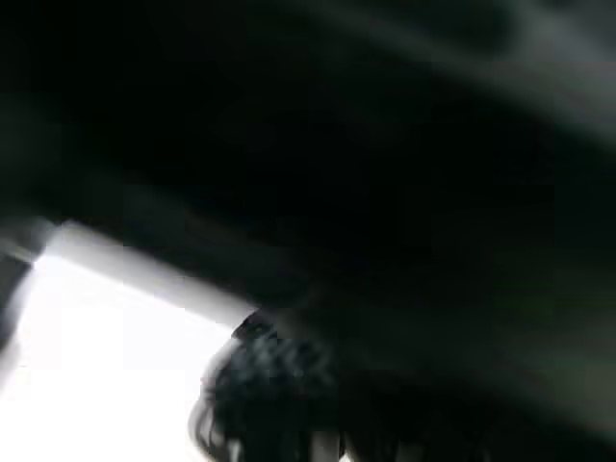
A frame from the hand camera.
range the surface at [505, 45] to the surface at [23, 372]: 0.22 metres.
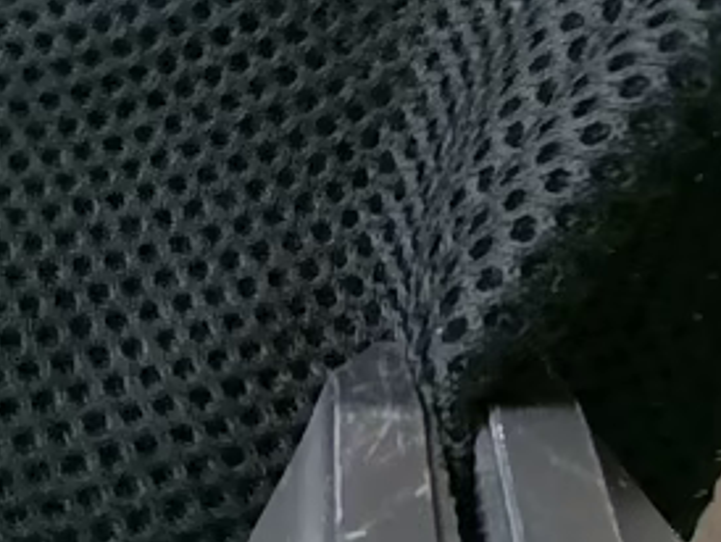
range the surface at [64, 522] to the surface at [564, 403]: 0.05 metres.
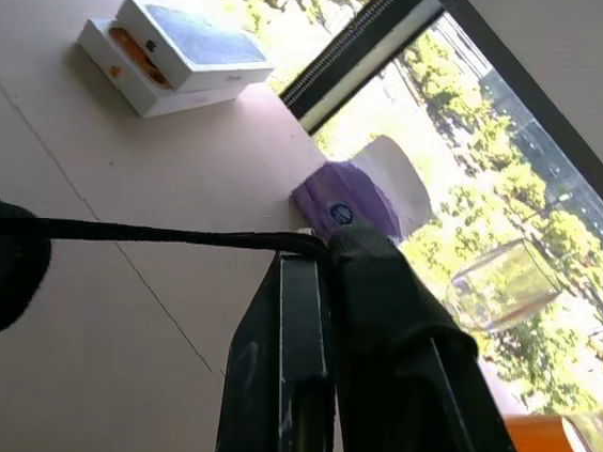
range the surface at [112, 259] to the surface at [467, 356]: 0.24 metres.
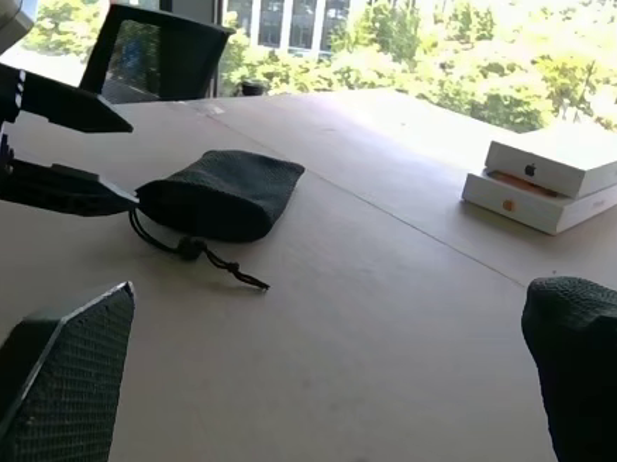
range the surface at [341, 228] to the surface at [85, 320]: 0.37 metres.
